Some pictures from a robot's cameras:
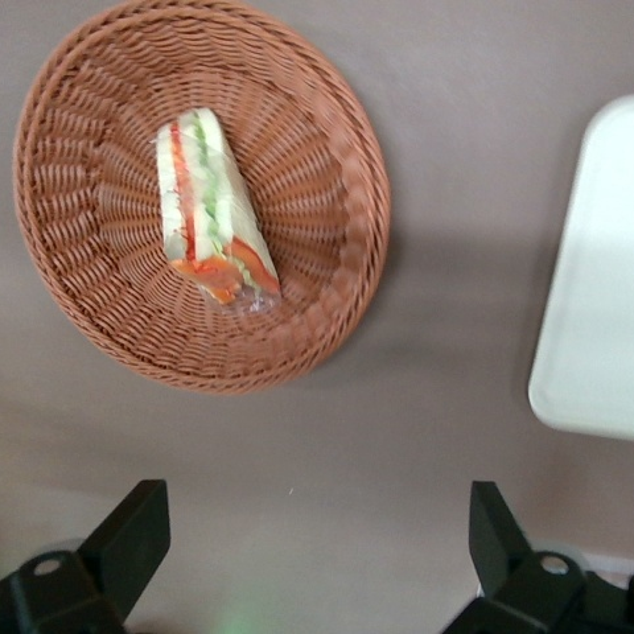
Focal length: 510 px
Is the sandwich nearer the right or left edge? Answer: left
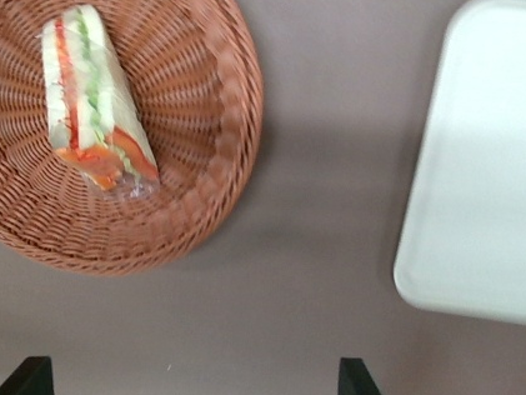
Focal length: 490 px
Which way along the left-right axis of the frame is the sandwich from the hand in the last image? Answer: left
